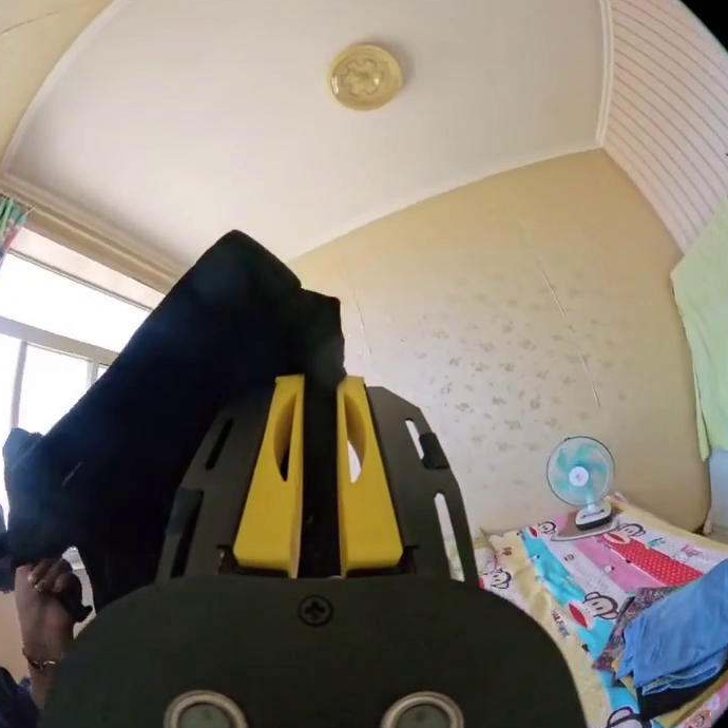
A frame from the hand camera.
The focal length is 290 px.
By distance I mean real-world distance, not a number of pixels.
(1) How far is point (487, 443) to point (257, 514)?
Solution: 70 inches
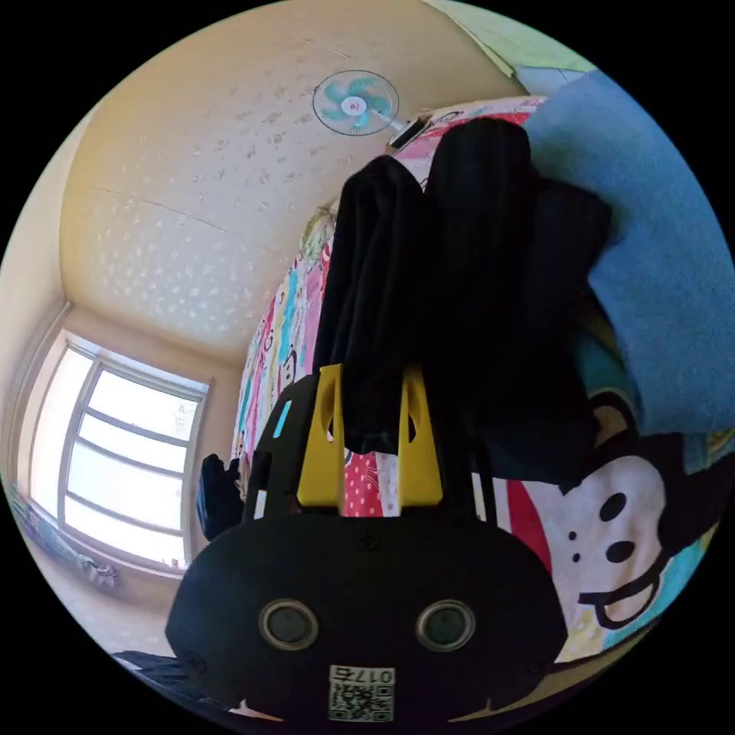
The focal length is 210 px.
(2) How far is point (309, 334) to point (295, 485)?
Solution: 22 inches
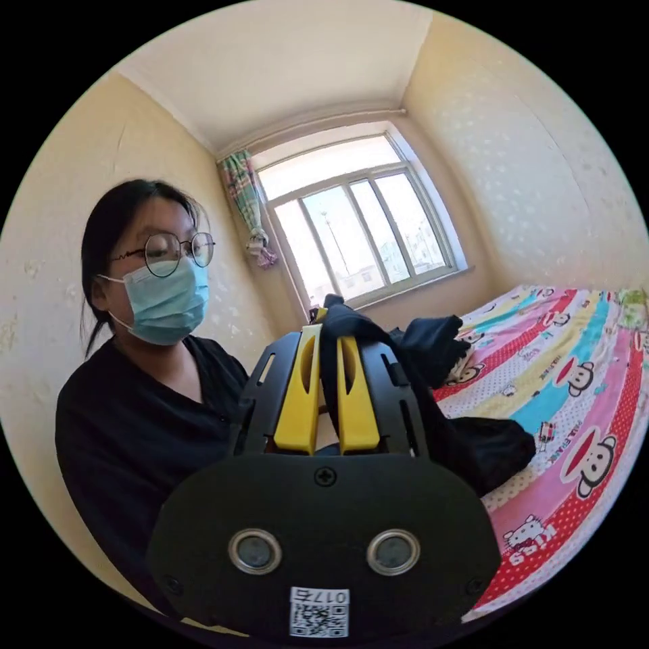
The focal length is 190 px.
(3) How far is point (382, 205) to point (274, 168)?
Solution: 49 inches
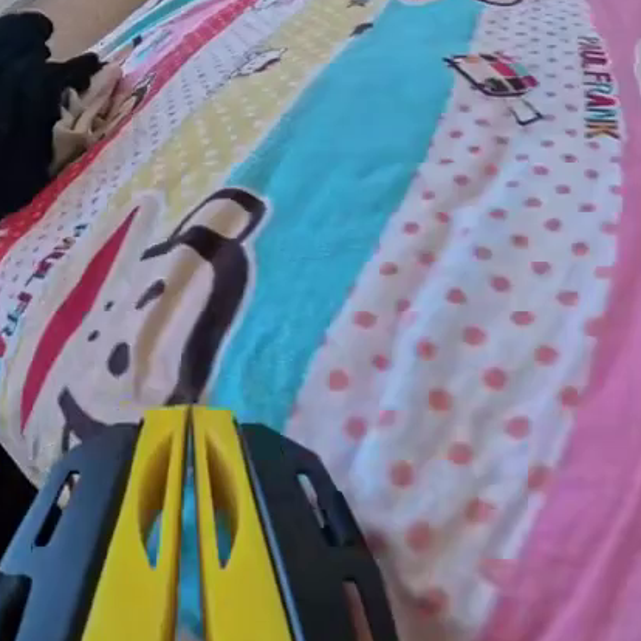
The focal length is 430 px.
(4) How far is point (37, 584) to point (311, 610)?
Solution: 2 inches
